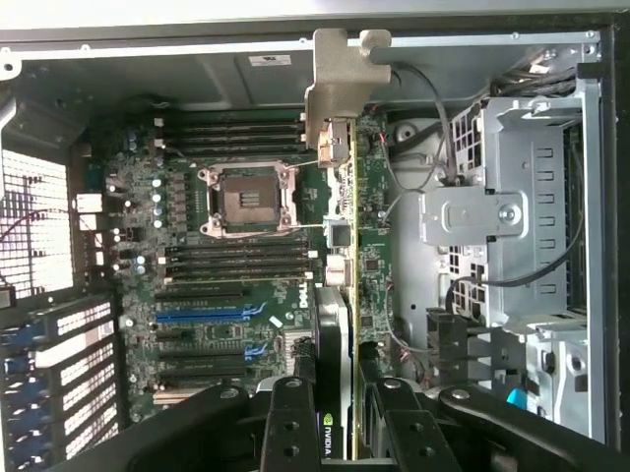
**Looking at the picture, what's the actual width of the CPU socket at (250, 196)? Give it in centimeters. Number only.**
8.5

